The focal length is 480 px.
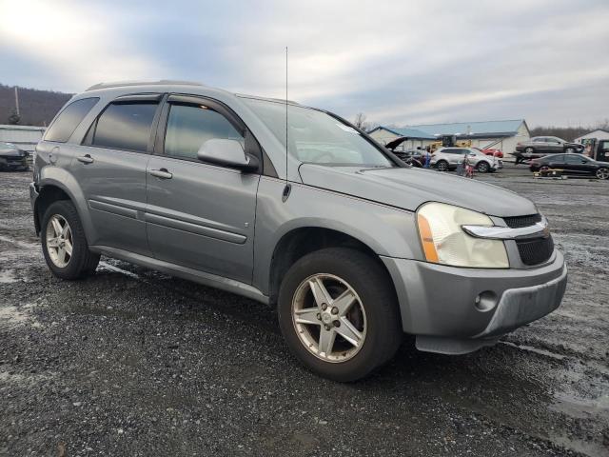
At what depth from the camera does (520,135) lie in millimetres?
71125

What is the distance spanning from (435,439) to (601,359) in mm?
1764

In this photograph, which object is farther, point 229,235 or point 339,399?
point 229,235

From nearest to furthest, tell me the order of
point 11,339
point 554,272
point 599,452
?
point 599,452 → point 554,272 → point 11,339

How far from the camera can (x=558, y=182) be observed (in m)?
23.3

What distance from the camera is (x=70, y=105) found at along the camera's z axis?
4855 mm

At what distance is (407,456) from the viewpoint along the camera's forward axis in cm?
222

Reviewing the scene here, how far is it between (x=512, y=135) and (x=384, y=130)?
703 inches

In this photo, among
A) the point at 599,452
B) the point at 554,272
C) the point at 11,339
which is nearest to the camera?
the point at 599,452

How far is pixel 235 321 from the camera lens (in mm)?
3828

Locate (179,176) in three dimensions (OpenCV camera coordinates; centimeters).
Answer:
(-92, -38, 353)

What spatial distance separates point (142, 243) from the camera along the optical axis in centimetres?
387

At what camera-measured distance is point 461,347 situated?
2.61 m

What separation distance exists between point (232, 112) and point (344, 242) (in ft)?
4.17

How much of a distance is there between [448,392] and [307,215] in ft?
4.38

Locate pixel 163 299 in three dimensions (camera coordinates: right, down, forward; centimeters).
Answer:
(-125, 63, 427)

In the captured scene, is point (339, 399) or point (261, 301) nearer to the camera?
point (339, 399)

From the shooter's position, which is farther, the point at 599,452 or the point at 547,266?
the point at 547,266

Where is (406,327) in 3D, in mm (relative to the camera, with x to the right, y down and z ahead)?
(550, 529, 2588)

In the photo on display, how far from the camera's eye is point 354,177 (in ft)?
9.46

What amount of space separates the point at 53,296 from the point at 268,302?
225 cm

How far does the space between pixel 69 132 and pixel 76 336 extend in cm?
216

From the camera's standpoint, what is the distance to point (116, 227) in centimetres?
404
